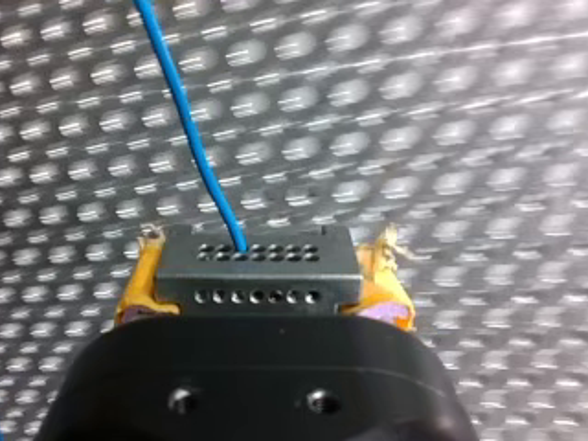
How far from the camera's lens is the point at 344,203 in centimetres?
23.6

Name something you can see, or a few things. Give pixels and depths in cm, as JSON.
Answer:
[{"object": "connector", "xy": [254, 261], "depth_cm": 12.0}]

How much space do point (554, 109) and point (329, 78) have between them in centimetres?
8.4

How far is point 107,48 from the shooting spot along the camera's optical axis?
0.230 m

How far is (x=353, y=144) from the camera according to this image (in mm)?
228

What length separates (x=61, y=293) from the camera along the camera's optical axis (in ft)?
0.887

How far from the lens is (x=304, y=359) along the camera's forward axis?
0.080 metres

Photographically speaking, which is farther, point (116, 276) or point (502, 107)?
point (116, 276)

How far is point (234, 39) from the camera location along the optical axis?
0.222 metres

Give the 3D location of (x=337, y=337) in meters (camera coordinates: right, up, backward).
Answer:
(0.007, -0.018, -0.084)

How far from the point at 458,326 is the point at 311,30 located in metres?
0.139

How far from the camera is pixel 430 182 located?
0.748 feet

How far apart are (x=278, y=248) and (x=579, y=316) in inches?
6.62

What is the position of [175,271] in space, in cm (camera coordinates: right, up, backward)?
(-2.6, -1.1, -11.7)

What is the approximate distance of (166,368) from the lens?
0.253 ft

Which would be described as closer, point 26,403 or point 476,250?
point 476,250

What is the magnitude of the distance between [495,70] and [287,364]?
171mm

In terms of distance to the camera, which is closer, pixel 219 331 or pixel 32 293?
pixel 219 331
